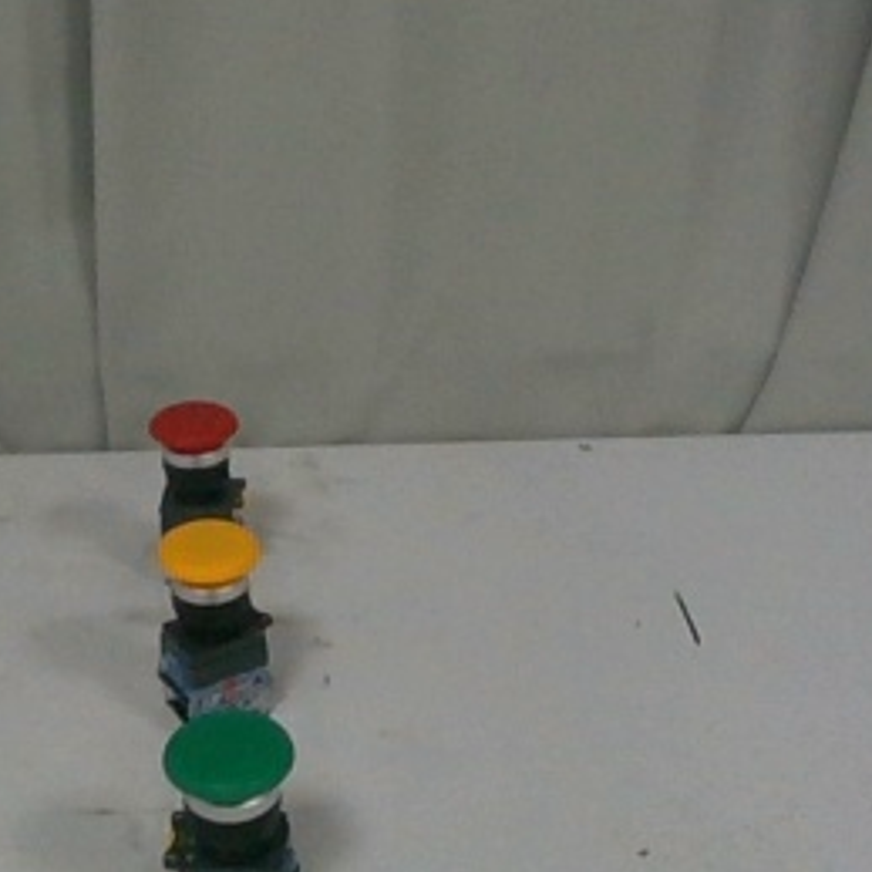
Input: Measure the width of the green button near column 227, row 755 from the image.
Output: about 1.4 inches
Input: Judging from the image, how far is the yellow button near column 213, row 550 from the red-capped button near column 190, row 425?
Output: about 4.0 inches
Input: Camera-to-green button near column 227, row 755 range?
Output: about 15.1 inches
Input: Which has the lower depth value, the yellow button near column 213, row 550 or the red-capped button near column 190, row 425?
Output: the yellow button
